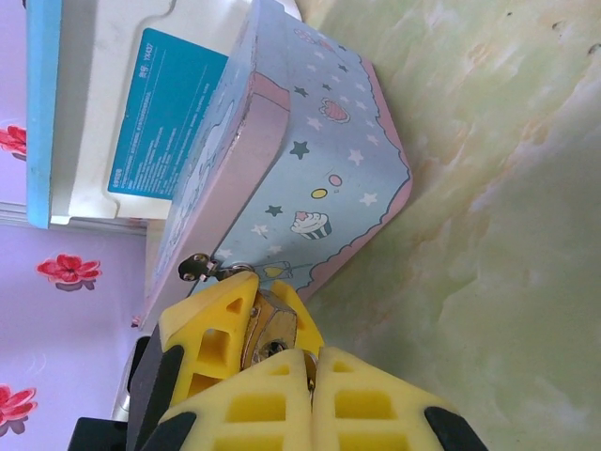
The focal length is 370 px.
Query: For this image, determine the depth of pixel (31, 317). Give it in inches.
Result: The camera is 27.8 inches from pixel (31, 317).
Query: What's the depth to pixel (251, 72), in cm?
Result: Maybe 12.9 centimeters.
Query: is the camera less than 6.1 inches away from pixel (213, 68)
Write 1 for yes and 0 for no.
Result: 0
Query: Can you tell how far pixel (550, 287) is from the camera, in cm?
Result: 12.4 centimeters or so.
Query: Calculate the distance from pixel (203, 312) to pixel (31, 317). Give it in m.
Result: About 0.788 meters apart.
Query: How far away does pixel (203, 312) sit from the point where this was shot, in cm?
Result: Around 11.6 centimeters.
